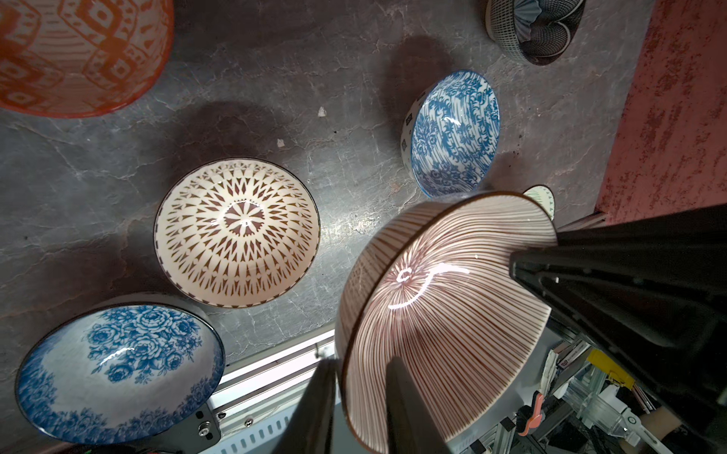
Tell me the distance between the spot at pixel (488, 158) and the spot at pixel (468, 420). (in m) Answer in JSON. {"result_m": 0.24}
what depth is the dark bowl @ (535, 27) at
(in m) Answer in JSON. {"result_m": 0.30}
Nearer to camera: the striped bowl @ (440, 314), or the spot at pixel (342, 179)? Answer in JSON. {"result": "striped bowl @ (440, 314)"}
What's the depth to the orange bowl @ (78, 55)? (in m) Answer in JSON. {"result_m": 0.16}
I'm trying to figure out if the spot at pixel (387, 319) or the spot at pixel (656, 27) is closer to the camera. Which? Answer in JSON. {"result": "spot at pixel (387, 319)"}
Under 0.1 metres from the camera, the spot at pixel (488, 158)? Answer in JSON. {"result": false}
